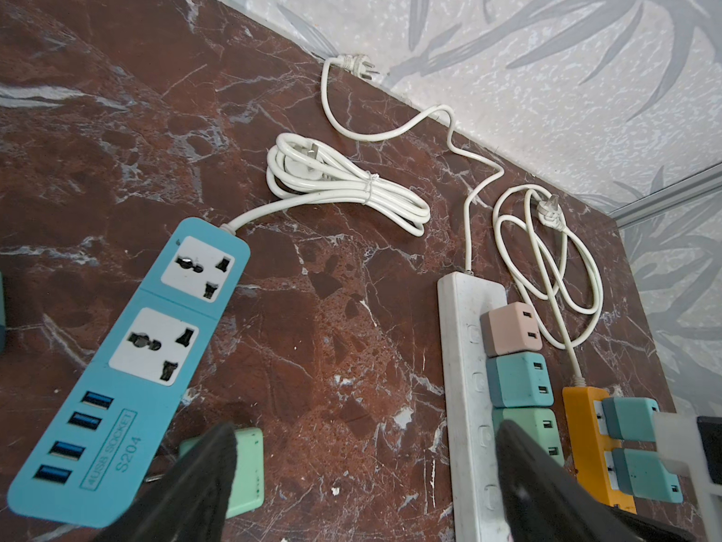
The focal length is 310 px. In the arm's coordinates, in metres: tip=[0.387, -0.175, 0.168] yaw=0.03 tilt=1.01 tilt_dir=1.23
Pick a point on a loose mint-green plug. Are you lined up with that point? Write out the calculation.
Loose mint-green plug: pixel (249, 471)
Going straight down, the gripper lands at: (258, 432)
Error right in the image ~ -0.004 m
Error up in the image ~ -0.019 m
Image right, in the arm's axes = (cos(yaw), sin(yaw)) = (cos(0.03), sin(0.03)) = (1.000, 0.030)
Image up, in the arm's axes = (-sin(yaw), cos(yaw)) = (-0.030, 1.000)
Move = error right * image right + error up * image up = -0.004 * (1.000, 0.030) + (-0.019) * (-0.030, 1.000) = (-0.003, -0.019) m
Target = tip + move = (0.387, -0.175) + (-0.003, -0.019) = (0.384, -0.194) m
Distance to move = sqrt((-0.003)**2 + (-0.019)**2) = 0.019 m
Lined up (within 0.02 m)? 0.019 < 0.02, so yes
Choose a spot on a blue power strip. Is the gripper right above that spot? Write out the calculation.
Blue power strip: pixel (138, 360)
Going straight down, the gripper lands at: (258, 432)
Error right in the image ~ -0.072 m
Error up in the image ~ 0.035 m
Image right, in the arm's axes = (cos(yaw), sin(yaw)) = (cos(0.03), sin(0.03)) = (1.000, 0.030)
Image up, in the arm's axes = (-sin(yaw), cos(yaw)) = (-0.030, 1.000)
Move = error right * image right + error up * image up = -0.072 * (1.000, 0.030) + 0.035 * (-0.030, 1.000) = (-0.073, 0.033) m
Target = tip + move = (0.387, -0.175) + (-0.073, 0.033) = (0.314, -0.142) m
Distance to move = sqrt((-0.073)**2 + 0.033**2) = 0.080 m
Lined up (within 0.02 m)? 0.080 >= 0.02, so no
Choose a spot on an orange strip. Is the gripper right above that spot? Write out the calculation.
Orange strip: pixel (588, 443)
Going straight down, the gripper lands at: (258, 432)
Error right in the image ~ 0.371 m
Error up in the image ~ -0.020 m
Image right, in the arm's axes = (cos(yaw), sin(yaw)) = (cos(0.03), sin(0.03)) = (1.000, 0.030)
Image up, in the arm's axes = (-sin(yaw), cos(yaw)) = (-0.030, 1.000)
Move = error right * image right + error up * image up = 0.371 * (1.000, 0.030) + (-0.020) * (-0.030, 1.000) = (0.372, -0.009) m
Target = tip + move = (0.387, -0.175) + (0.372, -0.009) = (0.759, -0.184) m
Distance to move = sqrt(0.372**2 + (-0.009)**2) = 0.372 m
Lined up (within 0.02 m)? 0.372 >= 0.02, so no
